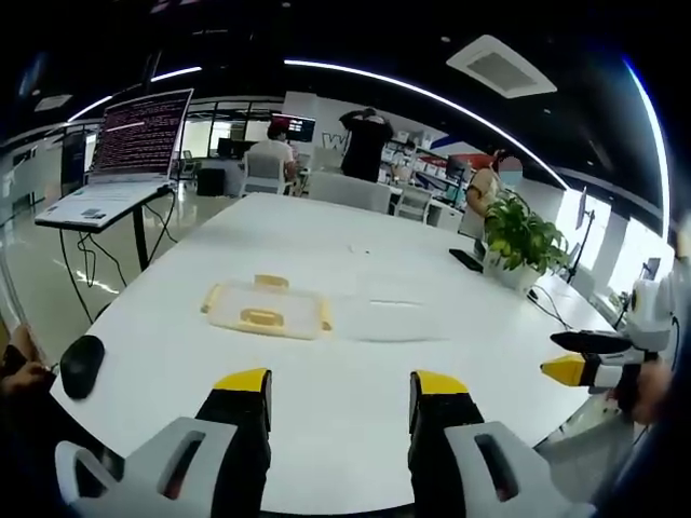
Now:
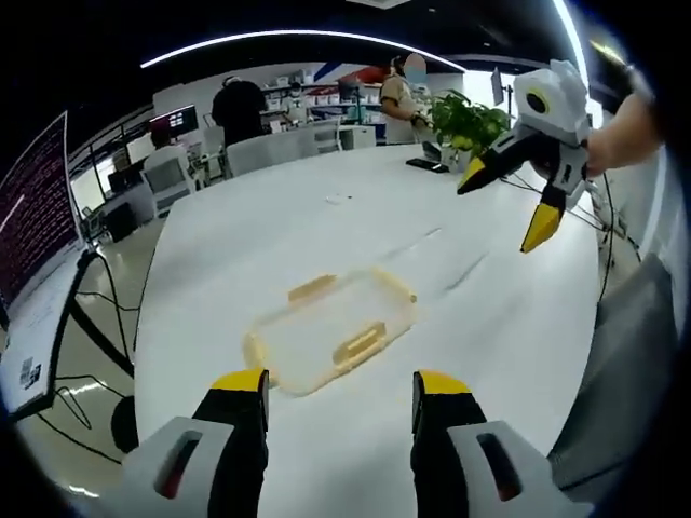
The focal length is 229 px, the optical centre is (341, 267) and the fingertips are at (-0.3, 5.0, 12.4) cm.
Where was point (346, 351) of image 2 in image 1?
[248, 314]
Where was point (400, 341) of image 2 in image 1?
[292, 340]
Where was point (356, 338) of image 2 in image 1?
[259, 311]
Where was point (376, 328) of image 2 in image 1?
[275, 315]
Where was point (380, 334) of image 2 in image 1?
[277, 322]
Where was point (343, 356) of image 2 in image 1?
[247, 318]
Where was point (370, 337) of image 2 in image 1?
[269, 318]
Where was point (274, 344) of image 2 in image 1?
[227, 298]
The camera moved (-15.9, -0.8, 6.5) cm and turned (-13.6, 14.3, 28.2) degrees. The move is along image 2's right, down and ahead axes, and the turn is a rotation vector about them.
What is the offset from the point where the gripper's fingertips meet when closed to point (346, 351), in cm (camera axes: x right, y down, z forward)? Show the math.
Same point in image 1: (248, 314)
Lens distortion: small
With the camera's turn undone = (248, 314) rotated by (13.6, -14.3, -28.2) degrees = (206, 319)
Parallax in x = 206 - 346 = -140 px
Pixels from centre = 206 - 341 = -135 px
Depth = (focal length · move right - pixels from centre · move ahead) / parallax = (229 · (-15.9) - (-135) · 6.5) / (-140) = (-3641.1 - (-877.5)) / (-140) = -2763.6 / (-140) = 19.7 cm
Right of the camera ≈ 0.4 cm
Down from the camera ≈ 7.6 cm
From the fingertips = (right, down, depth) - fingertips = (0.4, 7.6, 19.7) - (-0.3, 5.0, 12.4) = (0.7, 2.6, 7.3) cm
Would closing now pinch that exact spot? no
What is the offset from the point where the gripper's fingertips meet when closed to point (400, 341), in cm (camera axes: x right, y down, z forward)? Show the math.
Same point in image 1: (292, 340)
Lens distortion: small
With the camera's turn undone = (292, 340) rotated by (13.6, -14.3, -28.2) degrees = (264, 316)
Parallax in x = 264 - 400 = -136 px
Pixels from centre = 264 - 341 = -77 px
Depth = (focal length · move right - pixels from centre · move ahead) / parallax = (229 · (-15.9) - (-77) · 6.5) / (-136) = (-3641.1 - (-500.5)) / (-136) = -3140.6 / (-136) = 23.1 cm
Right of the camera ≈ 6.3 cm
Down from the camera ≈ 8.0 cm
From the fingertips = (right, down, depth) - fingertips = (6.3, 8.0, 23.1) - (-0.3, 5.0, 12.4) = (6.6, 3.0, 10.7) cm
Would closing now pinch that exact spot? no
